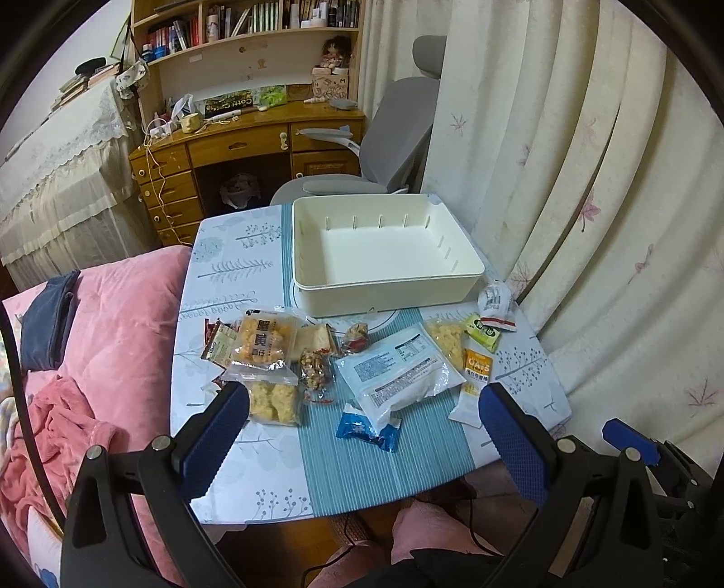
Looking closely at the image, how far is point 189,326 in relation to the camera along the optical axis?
18.10 inches

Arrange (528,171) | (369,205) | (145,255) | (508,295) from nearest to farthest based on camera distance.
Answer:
(528,171)
(508,295)
(369,205)
(145,255)

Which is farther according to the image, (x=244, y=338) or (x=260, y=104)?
(x=260, y=104)

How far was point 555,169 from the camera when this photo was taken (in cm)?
33.0

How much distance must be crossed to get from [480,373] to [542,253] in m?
0.237

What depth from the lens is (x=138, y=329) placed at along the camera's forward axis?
0.569 m

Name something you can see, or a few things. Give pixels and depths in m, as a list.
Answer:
- small blue wrapper (369, 428): 0.366 m
- pale blue pouch (398, 375): 0.397 m

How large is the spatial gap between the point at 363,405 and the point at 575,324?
1.269 feet

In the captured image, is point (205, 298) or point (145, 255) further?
point (145, 255)

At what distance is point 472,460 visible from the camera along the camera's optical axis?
1.181 ft

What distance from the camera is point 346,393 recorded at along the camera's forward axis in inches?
16.51

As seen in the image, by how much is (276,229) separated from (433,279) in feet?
1.298

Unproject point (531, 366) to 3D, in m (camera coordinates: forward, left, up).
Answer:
(0.457, -0.331, -0.116)

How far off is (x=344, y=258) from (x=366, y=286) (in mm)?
185

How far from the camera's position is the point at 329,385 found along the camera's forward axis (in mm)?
425

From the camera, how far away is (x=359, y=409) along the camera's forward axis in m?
0.394

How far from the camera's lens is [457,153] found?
1.926ft

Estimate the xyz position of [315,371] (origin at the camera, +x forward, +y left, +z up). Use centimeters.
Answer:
(41.5, 6.8, -9.9)
